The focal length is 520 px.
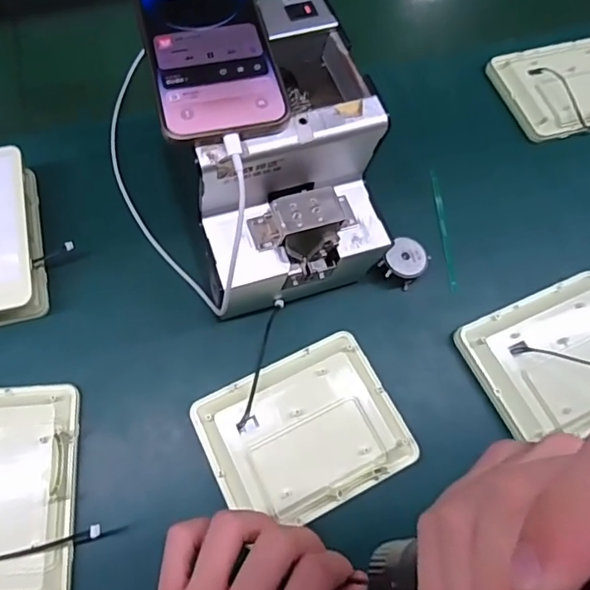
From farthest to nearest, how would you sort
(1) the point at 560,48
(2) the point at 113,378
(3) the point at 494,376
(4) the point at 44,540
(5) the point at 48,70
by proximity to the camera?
(1) the point at 560,48, (5) the point at 48,70, (3) the point at 494,376, (2) the point at 113,378, (4) the point at 44,540

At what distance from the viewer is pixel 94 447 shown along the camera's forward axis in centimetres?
36.8

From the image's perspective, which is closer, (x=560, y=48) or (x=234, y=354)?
(x=234, y=354)

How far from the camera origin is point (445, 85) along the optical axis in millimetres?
533

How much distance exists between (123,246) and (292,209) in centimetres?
16.1

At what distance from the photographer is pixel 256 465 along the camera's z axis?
1.214ft

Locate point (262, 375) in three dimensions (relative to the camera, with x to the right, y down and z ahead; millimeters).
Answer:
(-26, 56, 391)

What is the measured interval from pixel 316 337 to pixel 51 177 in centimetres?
26.5

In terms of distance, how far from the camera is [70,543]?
343 millimetres

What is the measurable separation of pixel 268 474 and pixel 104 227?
8.95 inches

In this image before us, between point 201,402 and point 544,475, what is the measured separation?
256 millimetres

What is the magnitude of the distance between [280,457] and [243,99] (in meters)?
0.239

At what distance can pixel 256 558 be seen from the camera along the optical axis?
29.0 cm

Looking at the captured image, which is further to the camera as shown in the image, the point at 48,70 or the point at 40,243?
the point at 48,70

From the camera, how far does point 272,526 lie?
30.5 cm

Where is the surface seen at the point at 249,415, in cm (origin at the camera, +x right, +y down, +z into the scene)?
(-3.5, 8.2, 37.7)

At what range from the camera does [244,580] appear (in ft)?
0.927

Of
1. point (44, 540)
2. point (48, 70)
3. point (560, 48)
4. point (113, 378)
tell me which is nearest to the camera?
point (44, 540)

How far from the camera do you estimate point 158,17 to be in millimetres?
302

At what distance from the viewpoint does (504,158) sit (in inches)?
20.53

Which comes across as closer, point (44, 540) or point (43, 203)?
point (44, 540)

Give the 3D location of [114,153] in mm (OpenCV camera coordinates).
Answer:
(-162, -126, 430)

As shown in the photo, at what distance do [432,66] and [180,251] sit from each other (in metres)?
0.332
